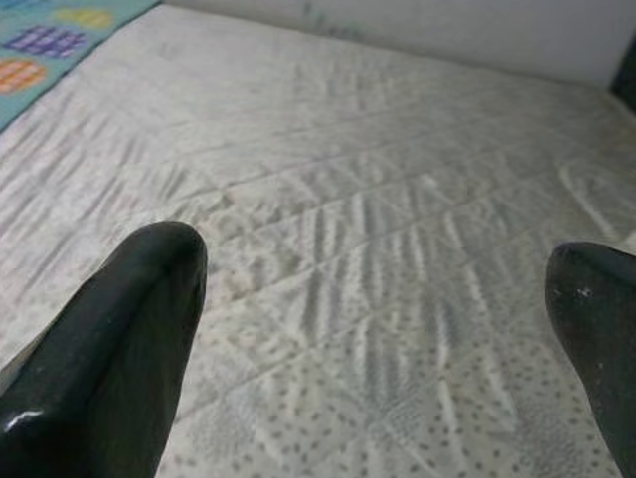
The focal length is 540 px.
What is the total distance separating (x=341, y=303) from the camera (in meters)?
0.628

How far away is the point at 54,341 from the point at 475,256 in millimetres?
727

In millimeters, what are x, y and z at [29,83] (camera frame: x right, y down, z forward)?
(-493, -266, 934)

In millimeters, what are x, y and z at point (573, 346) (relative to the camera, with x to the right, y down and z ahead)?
(44, 19, 91)

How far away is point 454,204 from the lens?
33.43 inches

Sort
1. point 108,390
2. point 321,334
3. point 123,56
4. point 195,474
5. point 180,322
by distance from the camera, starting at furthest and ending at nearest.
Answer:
point 123,56 > point 321,334 > point 195,474 > point 180,322 > point 108,390

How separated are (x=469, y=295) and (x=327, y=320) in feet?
0.652

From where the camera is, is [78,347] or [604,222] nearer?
[78,347]

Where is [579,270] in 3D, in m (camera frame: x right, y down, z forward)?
(0.045, 0.005, 0.090)

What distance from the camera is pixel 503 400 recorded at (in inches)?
21.72

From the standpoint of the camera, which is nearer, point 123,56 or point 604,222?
point 604,222

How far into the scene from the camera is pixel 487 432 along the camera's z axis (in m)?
0.517

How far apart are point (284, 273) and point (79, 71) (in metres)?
0.638

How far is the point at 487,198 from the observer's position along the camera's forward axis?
0.885 metres

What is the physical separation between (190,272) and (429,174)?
2.796 feet

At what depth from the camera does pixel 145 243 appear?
0.089 meters

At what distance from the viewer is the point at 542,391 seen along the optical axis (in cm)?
57.1

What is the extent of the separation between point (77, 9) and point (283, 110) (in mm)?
602

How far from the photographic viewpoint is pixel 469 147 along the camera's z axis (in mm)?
1033

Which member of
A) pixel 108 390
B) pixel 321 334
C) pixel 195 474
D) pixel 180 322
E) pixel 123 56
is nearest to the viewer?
pixel 108 390

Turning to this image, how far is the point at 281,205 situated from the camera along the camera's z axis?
76.6 cm

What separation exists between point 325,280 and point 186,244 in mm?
562

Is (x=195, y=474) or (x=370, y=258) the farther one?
(x=370, y=258)
